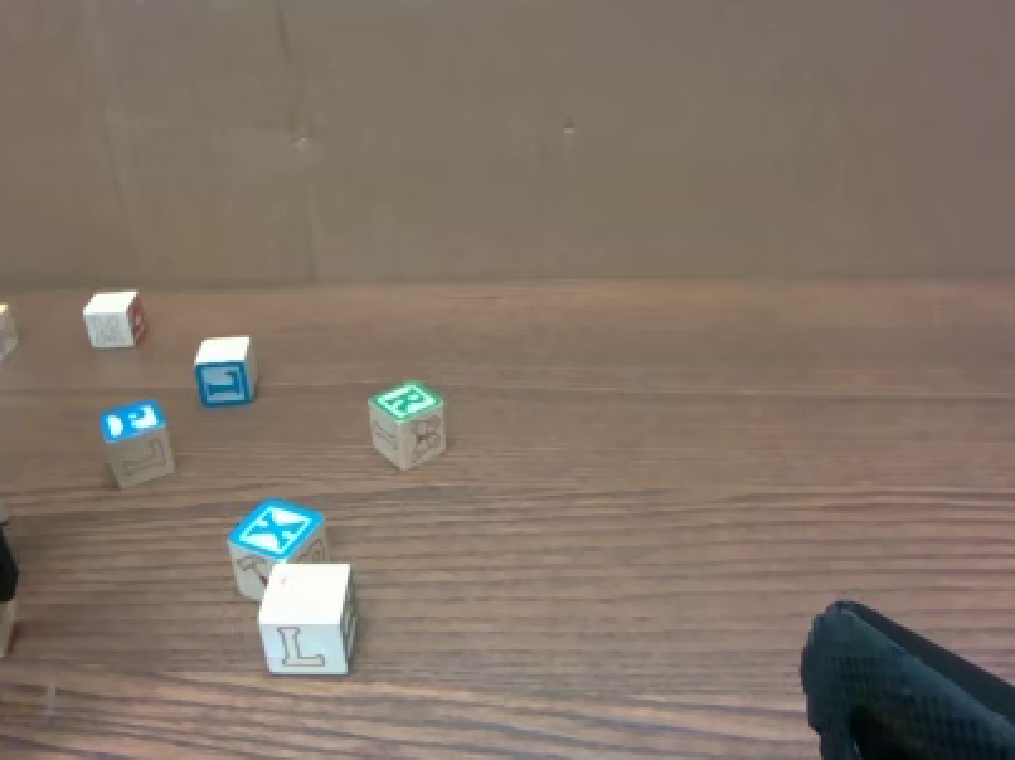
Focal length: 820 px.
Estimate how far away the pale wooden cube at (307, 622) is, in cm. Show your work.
Physical span ~ 3.9 cm
Opposite edges: (307, 564), (307, 673)
Apparent span = 673 - 564 = 109 px
Depth = focal length * physical span / apparent span = 820 * 3.9 / 109 = 29.3 cm
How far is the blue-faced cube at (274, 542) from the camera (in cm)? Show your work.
Physical span ~ 4.2 cm
Opposite edges: (231, 567), (321, 516)
Apparent span = sqrt((321 - 231)**2 + (567 - 516)**2) = 103 px
Depth = focal length * physical span / apparent span = 820 * 4.2 / 103 = 33.4 cm
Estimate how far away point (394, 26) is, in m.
0.555
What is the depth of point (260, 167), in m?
0.611
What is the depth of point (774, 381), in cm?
47.2
